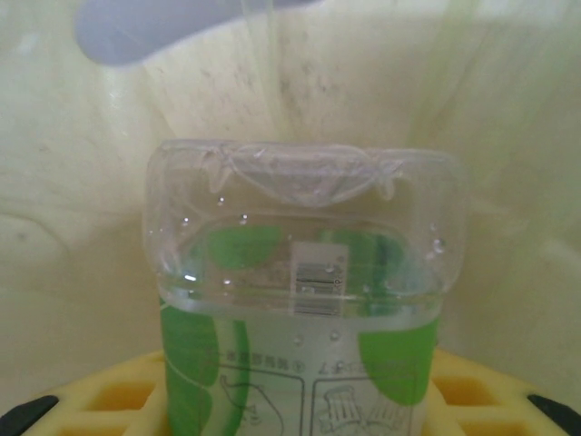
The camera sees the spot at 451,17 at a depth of 4.2 in.
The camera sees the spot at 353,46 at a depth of 5.1 in.
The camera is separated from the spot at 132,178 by 6.0 in.
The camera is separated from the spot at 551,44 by 4.0 in.
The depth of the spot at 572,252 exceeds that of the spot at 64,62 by 1.6 in.
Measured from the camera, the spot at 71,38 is 4.2 in away.
